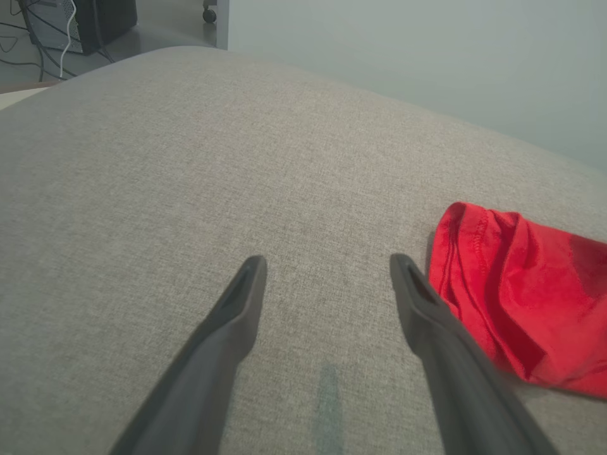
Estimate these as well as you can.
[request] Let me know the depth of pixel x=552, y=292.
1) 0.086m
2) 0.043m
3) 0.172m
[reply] 3)
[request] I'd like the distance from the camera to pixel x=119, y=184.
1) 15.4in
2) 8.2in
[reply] 2)
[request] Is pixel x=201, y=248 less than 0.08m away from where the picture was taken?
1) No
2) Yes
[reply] 1)
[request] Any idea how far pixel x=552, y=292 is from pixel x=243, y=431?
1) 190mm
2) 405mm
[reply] 1)
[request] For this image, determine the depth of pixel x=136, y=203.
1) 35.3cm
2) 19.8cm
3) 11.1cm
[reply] 2)
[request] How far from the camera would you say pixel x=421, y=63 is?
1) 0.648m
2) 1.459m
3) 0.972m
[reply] 1)
